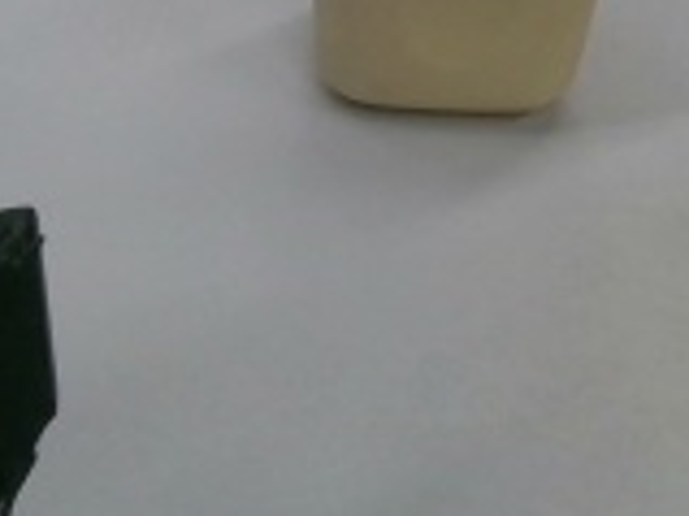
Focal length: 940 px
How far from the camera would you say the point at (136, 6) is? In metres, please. About 0.333 metres.
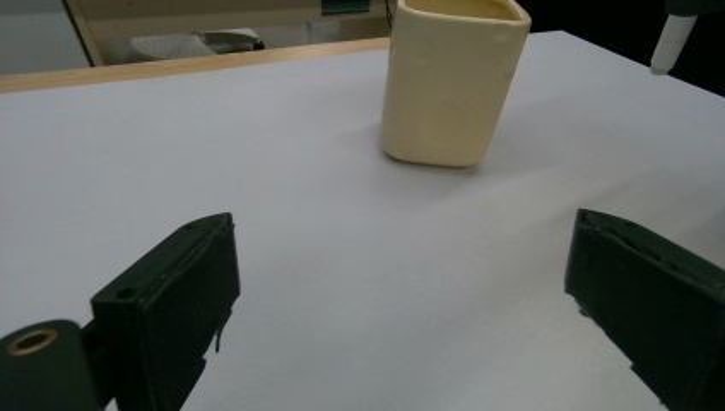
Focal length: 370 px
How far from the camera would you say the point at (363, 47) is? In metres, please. About 0.527 metres.
